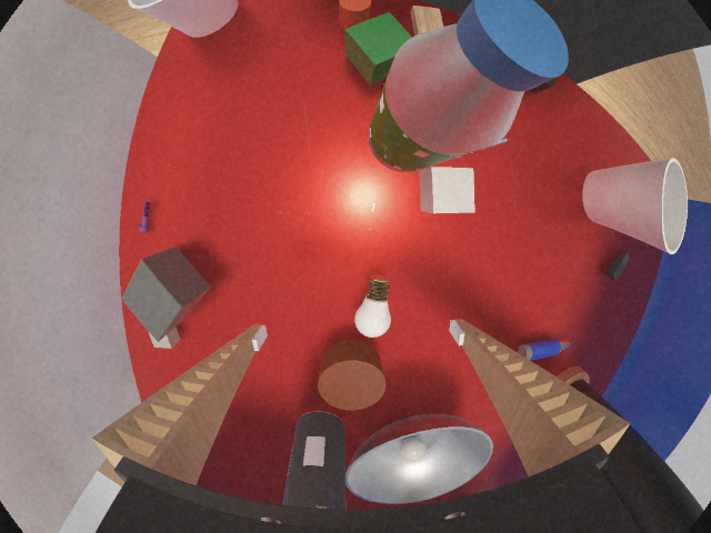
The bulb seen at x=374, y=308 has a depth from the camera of 19.6 cm.
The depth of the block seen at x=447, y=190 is 16.8 cm.
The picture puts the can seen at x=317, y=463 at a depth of 18.1 cm.
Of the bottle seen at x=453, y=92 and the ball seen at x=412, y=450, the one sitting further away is the ball.
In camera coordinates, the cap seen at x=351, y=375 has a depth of 20.3 cm.
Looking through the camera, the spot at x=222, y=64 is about 16.2 cm away.
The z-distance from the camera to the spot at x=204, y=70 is 16.2 cm.
